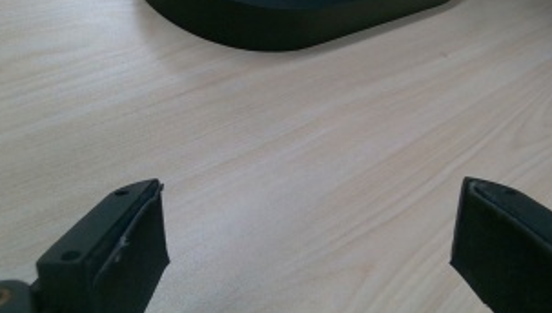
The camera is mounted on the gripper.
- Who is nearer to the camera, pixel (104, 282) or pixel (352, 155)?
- pixel (104, 282)
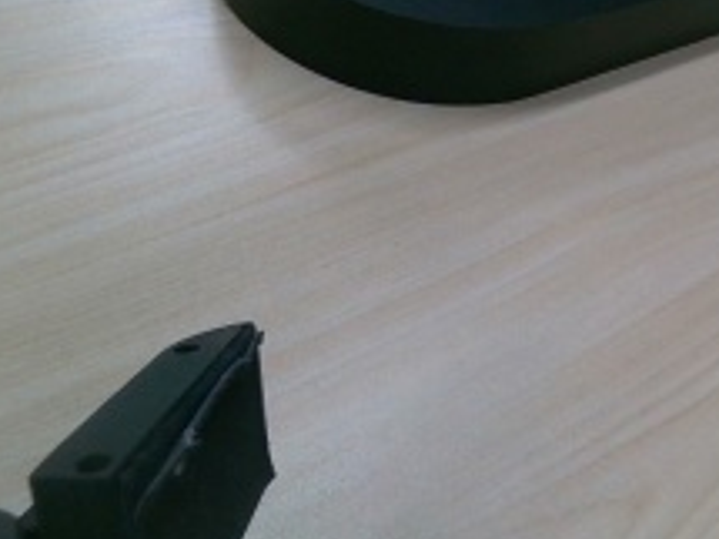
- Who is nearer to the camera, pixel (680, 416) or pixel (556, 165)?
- pixel (680, 416)
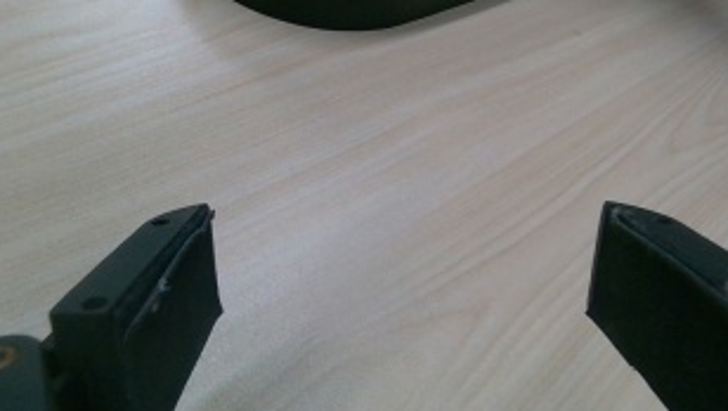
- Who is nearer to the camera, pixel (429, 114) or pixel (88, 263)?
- pixel (88, 263)
